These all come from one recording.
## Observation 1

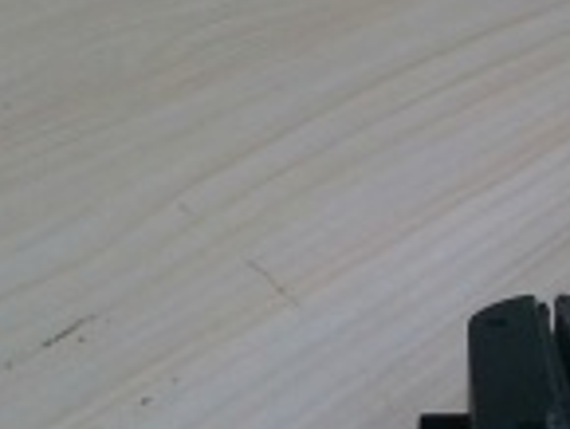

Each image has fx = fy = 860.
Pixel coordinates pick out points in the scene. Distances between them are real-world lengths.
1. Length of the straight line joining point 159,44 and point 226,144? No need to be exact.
5 centimetres
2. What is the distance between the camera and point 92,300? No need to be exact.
21 centimetres
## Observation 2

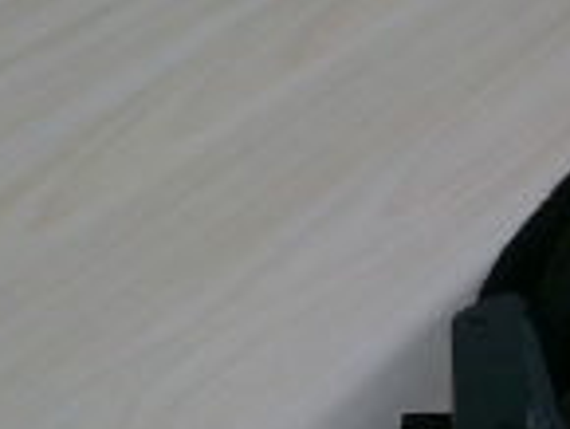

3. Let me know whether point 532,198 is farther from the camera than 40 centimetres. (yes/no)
no
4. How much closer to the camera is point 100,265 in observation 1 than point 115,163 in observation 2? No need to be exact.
6 centimetres
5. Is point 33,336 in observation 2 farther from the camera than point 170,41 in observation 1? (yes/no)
no
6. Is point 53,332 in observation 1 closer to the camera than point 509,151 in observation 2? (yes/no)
yes
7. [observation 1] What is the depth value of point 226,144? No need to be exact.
25 centimetres
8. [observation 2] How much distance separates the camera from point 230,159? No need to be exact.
27 centimetres
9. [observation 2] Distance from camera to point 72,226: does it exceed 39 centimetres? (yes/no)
no
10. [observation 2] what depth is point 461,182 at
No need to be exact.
25 centimetres
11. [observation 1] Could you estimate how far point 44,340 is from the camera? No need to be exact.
20 centimetres
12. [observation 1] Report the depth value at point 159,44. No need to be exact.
28 centimetres
